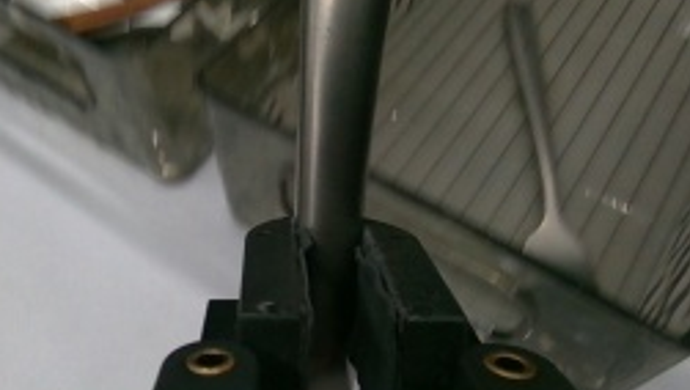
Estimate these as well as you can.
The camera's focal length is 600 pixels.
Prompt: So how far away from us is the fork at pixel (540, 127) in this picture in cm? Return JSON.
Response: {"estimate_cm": 27.0}

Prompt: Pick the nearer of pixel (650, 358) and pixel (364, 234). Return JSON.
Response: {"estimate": "pixel (364, 234)"}

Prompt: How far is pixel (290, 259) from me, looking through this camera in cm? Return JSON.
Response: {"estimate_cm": 8.2}

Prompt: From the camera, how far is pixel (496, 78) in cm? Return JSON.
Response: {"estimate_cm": 28.8}

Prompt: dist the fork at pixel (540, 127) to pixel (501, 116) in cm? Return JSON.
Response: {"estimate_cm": 1.6}

